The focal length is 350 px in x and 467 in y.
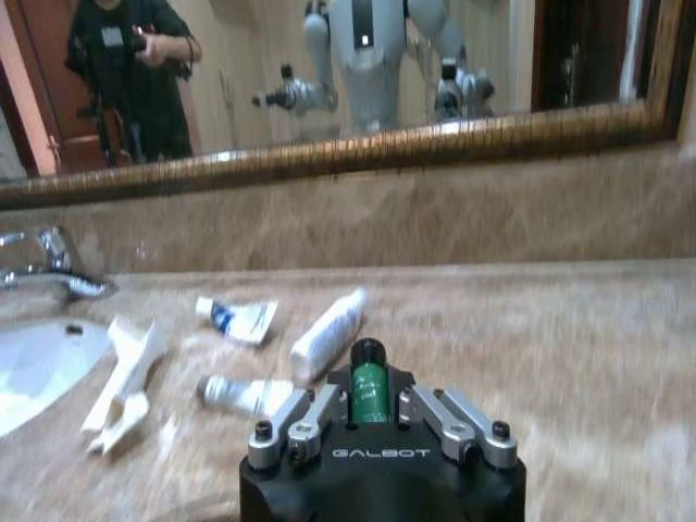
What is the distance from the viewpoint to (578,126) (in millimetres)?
491

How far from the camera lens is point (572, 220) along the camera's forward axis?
0.536 m

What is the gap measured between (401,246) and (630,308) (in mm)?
323

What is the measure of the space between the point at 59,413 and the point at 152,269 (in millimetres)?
357

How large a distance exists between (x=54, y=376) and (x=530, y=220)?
0.741 m

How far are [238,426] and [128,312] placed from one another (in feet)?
1.299

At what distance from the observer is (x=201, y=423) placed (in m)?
0.394

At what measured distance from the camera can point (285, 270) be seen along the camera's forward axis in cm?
68.3

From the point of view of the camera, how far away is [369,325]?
0.503 meters

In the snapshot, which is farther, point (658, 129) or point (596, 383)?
point (658, 129)

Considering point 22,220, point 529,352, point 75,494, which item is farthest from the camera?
point 22,220

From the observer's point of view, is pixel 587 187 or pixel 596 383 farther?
pixel 587 187

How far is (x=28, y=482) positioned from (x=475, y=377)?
0.476 meters

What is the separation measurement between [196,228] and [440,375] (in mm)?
533

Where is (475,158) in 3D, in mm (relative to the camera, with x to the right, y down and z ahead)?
(192, -129, 546)

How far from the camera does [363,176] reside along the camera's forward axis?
596 millimetres

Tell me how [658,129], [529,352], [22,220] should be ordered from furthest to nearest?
[22,220]
[658,129]
[529,352]

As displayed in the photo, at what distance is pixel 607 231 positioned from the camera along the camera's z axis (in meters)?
0.529

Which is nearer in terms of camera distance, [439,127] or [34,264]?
[439,127]

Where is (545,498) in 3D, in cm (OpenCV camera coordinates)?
(15.4, 13.7, 28.0)

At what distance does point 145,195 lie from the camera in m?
0.715

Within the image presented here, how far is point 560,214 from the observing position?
0.539 m

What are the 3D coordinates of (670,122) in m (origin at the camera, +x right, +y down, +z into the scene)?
(0.430, -0.149, 0.474)
